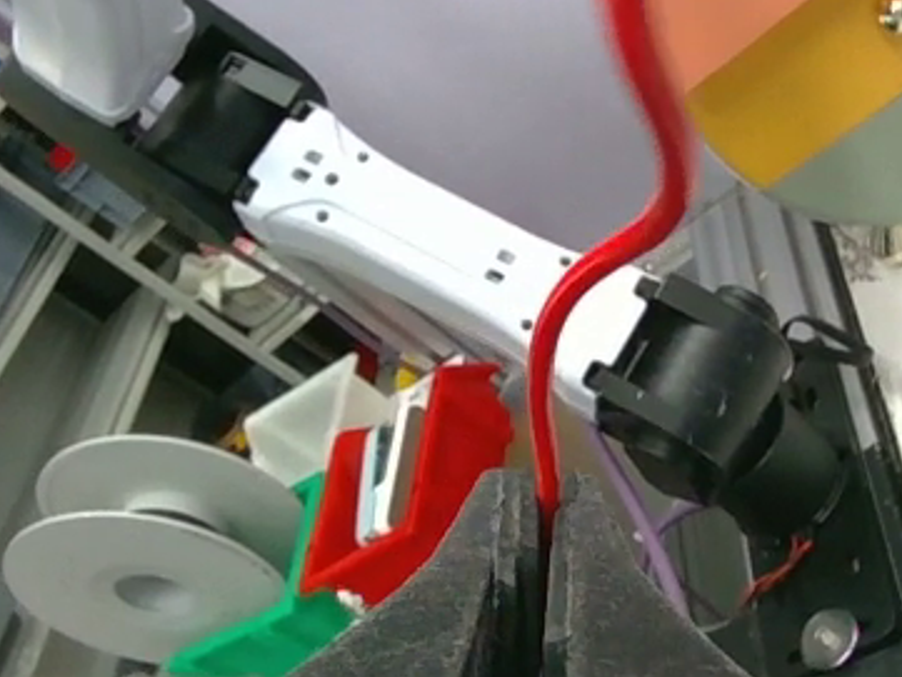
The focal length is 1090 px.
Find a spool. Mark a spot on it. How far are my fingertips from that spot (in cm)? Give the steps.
Where the fingertips would meet: pixel (552, 497), depth ≈ 14.9 cm
Spool: pixel (146, 565), depth ≈ 73.7 cm
Forward = object depth - fingertip depth = 73.7 - 14.9 = 58.8 cm
Right of the fingertips ≈ -29.8 cm
Down from the fingertips ≈ 12.2 cm
Total distance = sqrt(forward^2 + right^2 + down^2) = sqrt(58.8^2 + (-29.8)^2 + 12.2^2) = 67.0 cm
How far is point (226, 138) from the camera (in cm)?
49.7
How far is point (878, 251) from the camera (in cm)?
62.3
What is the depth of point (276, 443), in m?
0.932
